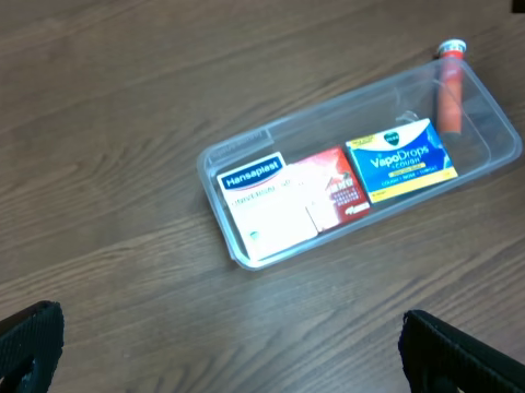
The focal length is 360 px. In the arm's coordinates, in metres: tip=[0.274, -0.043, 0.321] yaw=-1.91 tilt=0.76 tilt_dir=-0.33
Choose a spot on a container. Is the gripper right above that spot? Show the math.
Container: pixel (489, 141)
Spot straight below the gripper: (230, 312)
Offset right in the image ≈ 0.284 m
Offset up in the image ≈ 0.182 m
Image right, in the arm's axes = (cos(yaw), sin(yaw)) = (cos(-1.91), sin(-1.91)) = (-0.333, -0.943)
Image up, in the arm's axes = (-sin(yaw), cos(yaw)) = (0.943, -0.333)
Move = offset right · image right + offset up · image up = 0.284 · (-0.333, -0.943) + 0.182 · (0.943, -0.333) = (0.077, -0.328) m
Target = tip + move = (0.274, -0.043) + (0.077, -0.328) = (0.351, -0.371) m
Length of the move = √(0.077² + (-0.328)²) = 0.337 m
Lined up (within 0.02 m)? 0.337 ≥ 0.02, so no
